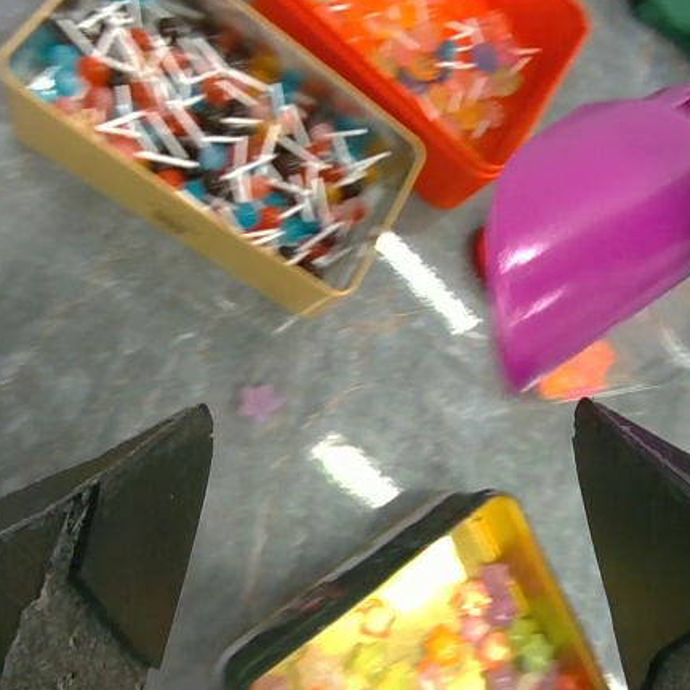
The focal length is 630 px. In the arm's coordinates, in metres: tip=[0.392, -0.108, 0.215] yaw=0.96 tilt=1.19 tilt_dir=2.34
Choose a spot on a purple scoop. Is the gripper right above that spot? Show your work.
Purple scoop: at (615, 202)
Spot straight below the gripper: (230, 471)
Offset right in the picture ~ 0.039 m
Offset up in the picture ~ 0.047 m
Picture right, in the arm's axes = (cos(yaw), sin(yaw)) = (cos(0.96), sin(0.96)) = (0.574, 0.819)
Picture up, in the arm's axes = (-sin(yaw), cos(yaw)) = (-0.819, 0.574)
Move = offset right * picture right + offset up * picture up = 0.039 * (0.574, 0.819) + 0.047 * (-0.819, 0.574) = (-0.016, 0.059) m
Goal = tip + move = (0.392, -0.108) + (-0.016, 0.059) = (0.376, -0.049) m
Length of the move = sqrt((-0.016)**2 + 0.059**2) = 0.061 m
Lined up (within 0.02 m)? 0.061 >= 0.02, so no
